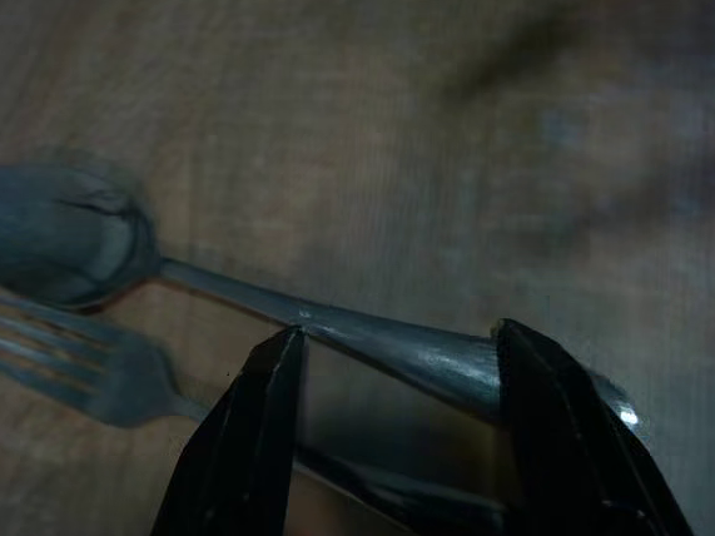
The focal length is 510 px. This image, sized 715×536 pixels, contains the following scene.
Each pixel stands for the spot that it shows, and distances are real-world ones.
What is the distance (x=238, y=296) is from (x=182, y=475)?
6.4 cm

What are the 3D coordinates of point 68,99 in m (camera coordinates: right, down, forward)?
(-0.099, -0.057, 0.173)

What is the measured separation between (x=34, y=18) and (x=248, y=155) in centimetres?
11.9

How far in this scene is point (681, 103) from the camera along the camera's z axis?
12.3 cm

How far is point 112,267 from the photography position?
5.39 inches

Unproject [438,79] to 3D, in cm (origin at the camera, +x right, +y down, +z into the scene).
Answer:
(2.2, -5.2, 14.1)

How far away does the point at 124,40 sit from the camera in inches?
6.96

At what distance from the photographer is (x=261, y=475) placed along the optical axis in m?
0.074

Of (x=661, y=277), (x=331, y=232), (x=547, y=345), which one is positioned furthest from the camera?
(x=331, y=232)

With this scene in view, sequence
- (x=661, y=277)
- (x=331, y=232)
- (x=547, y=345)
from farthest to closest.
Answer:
(x=331, y=232) → (x=661, y=277) → (x=547, y=345)

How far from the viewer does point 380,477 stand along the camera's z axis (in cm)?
10.8

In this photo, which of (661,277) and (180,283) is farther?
(180,283)

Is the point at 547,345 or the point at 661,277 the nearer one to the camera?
the point at 547,345

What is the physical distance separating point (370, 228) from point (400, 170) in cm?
1.8

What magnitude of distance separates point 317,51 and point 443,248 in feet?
0.247

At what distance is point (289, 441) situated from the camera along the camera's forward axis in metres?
0.092

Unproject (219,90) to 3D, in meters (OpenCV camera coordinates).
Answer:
(-0.043, -0.055, 0.158)

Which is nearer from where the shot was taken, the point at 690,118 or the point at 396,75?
the point at 690,118

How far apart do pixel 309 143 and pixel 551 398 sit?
9.6 cm

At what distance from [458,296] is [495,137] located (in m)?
0.043

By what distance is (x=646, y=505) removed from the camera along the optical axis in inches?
2.40

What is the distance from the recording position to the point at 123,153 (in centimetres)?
15.8

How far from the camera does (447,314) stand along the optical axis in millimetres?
118
